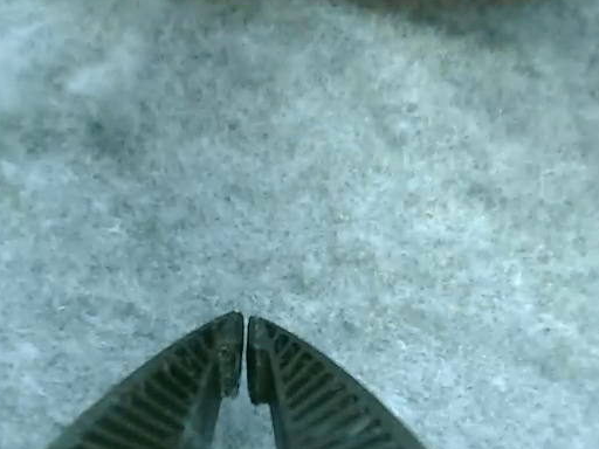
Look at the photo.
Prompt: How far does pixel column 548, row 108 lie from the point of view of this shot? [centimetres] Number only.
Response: 15.0

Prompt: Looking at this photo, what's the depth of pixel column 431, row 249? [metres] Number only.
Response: 0.141

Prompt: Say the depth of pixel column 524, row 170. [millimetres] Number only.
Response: 147

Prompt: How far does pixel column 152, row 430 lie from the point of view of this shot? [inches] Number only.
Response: 3.4

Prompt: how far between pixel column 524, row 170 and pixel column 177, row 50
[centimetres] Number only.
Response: 10.0

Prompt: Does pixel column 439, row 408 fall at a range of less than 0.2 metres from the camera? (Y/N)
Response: Y

